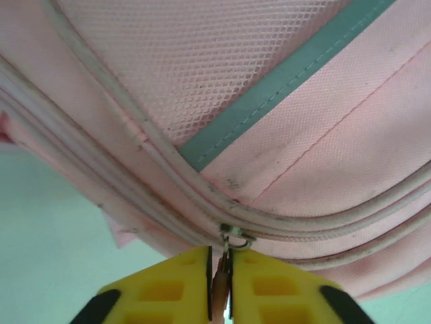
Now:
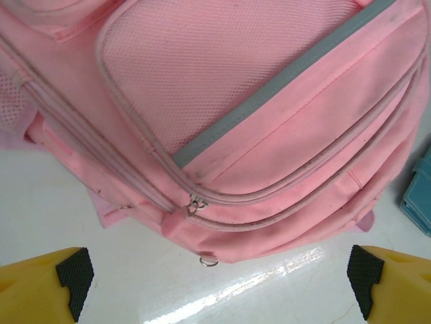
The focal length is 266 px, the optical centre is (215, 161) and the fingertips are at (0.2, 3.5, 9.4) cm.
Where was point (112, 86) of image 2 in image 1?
[63, 26]
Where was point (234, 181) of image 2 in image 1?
[304, 191]
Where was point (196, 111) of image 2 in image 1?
[222, 63]
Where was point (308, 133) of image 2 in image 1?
out of view
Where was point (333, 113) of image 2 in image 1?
out of view
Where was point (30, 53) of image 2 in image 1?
out of view
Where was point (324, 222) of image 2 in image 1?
out of view
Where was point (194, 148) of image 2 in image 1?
[221, 132]
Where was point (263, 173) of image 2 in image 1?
[361, 174]
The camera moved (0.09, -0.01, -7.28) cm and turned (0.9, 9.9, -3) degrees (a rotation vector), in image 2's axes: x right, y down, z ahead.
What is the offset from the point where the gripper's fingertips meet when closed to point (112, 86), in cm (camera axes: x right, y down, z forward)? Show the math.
Match in image 1: (63, 26)
Lens distortion: small
Corrected for the turn = (63, 26) rotated by (-0.9, -9.9, 3) degrees = (5, 5)
Parallax in x = 5 - 112 = -107 px
Pixels from centre = 5 - 215 = -210 px
Depth = (focal length * move right - pixels from centre * move ahead) / parallax = (266 * 0.09 - (-210) * (-7.28)) / (-107) = (23.94 - 1528.8) / (-107) = -1504.86 / (-107) = 14.1 cm
Right of the camera = (x - centre x) * depth / focal length = (112 - 215) * 14.1 / 266 = -5.5 cm
Down from the camera = (y - centre y) * depth / focal length = (86 - 161) * 14.1 / 266 = -4.0 cm
From the fingertips = (right, down, depth) - fingertips = (-5.5, -4.0, 14.1) - (0.2, 3.5, 9.4) = (-5.7, -7.5, 4.7) cm
Between the fingers? no
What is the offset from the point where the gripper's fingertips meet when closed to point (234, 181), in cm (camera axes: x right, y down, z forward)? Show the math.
Match in image 1: (304, 191)
Lens distortion: small
Corrected for the turn = (304, 191) rotated by (-0.9, -9.9, 3) degrees = (254, 197)
Parallax in x = 254 - 234 = 20 px
Pixels from centre = 254 - 215 = 39 px
Depth = (focal length * move right - pixels from centre * move ahead) / parallax = (266 * 0.09 - 39 * (-7.28)) / 20 = (23.94 - (-283.92)) / 20 = 307.86 / 20 = 15.4 cm
Right of the camera = (x - centre x) * depth / focal length = (234 - 215) * 15.4 / 266 = 1.1 cm
Down from the camera = (y - centre y) * depth / focal length = (181 - 161) * 15.4 / 266 = 1.2 cm
From the fingertips = (right, down, depth) - fingertips = (1.1, 1.2, 15.4) - (0.2, 3.5, 9.4) = (0.9, -2.3, 6.0) cm
Between the fingers? no
